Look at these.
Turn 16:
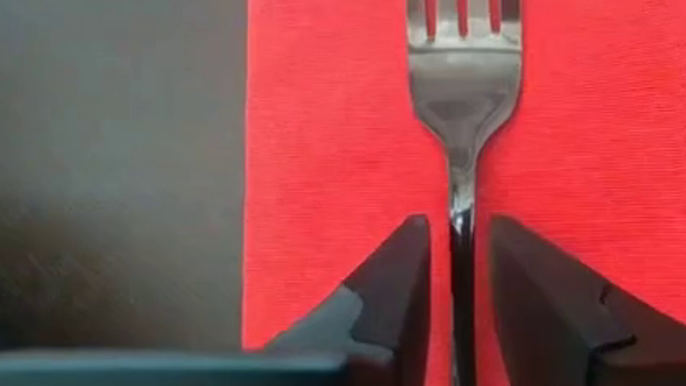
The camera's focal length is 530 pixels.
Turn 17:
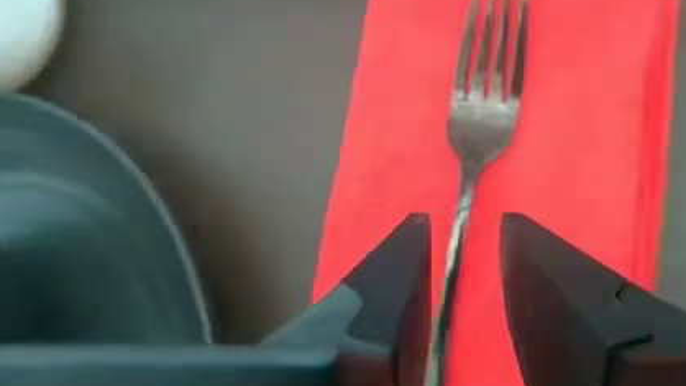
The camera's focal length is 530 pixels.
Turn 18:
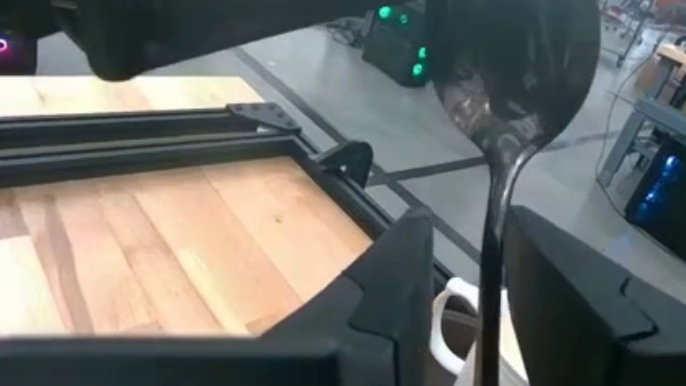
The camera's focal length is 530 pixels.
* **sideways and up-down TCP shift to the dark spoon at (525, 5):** Right 0.01 m and up 0.04 m
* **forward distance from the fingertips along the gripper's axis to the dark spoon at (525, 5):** 0.02 m
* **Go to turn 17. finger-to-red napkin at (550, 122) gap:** 0.09 m
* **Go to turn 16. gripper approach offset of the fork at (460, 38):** 0.02 m
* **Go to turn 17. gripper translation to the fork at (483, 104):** Right 0.01 m, up 0.00 m and forward 0.09 m
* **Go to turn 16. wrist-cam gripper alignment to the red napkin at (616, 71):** Right 0.03 m and up 0.03 m
